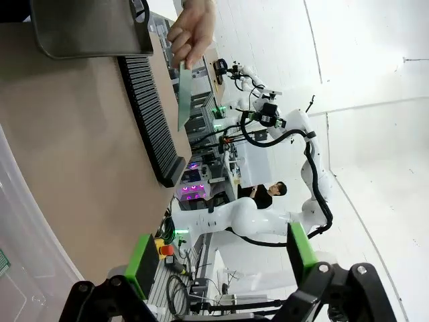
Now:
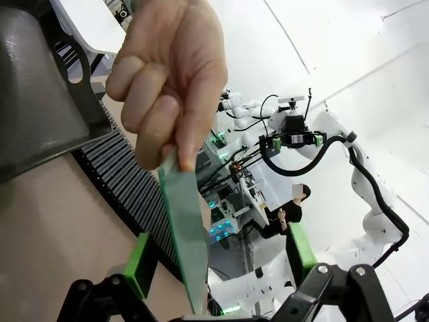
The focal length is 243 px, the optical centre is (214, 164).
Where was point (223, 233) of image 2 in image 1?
[195, 195]
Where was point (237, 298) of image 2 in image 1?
[188, 224]
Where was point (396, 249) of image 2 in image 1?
[320, 232]
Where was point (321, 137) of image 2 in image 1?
[281, 122]
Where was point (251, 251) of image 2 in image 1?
hidden
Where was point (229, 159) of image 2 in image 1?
[221, 130]
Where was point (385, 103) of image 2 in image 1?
[382, 136]
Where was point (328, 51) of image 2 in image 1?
[346, 70]
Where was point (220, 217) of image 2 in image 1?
[197, 179]
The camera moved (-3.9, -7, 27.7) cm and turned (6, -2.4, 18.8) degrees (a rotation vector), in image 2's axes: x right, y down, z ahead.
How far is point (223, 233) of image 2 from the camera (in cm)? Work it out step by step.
Same point in image 1: (195, 195)
Lens distortion: small
Without the rotation = (195, 195) rotated by (-6, 2.4, -18.8) degrees = (220, 224)
Disparity in y = 224 - 233 = -9 px, too small to triangulate
Estimated depth ≈ 284.0 cm
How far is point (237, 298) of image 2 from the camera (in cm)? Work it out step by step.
Same point in image 1: (188, 224)
Lens distortion: too large to triangulate
Estimated depth ≈ 73.9 cm
